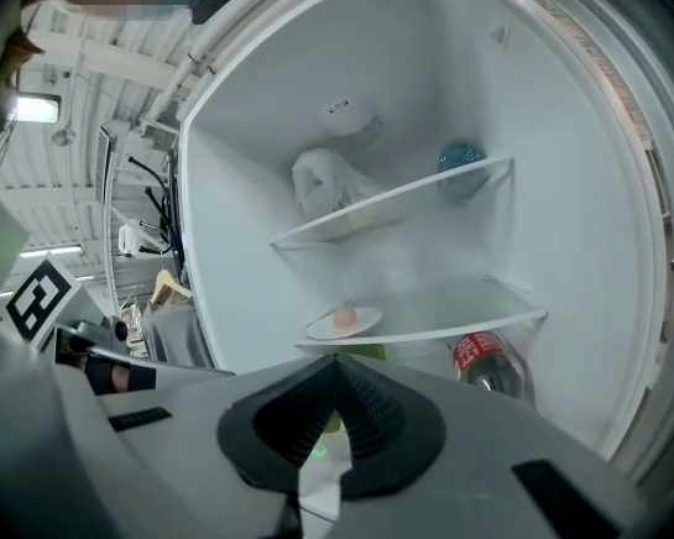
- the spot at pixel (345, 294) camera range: 56.5 cm
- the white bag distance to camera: 37.8 cm
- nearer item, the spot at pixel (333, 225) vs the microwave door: no microwave door in this image
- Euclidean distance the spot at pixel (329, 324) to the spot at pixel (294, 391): 30.8 cm
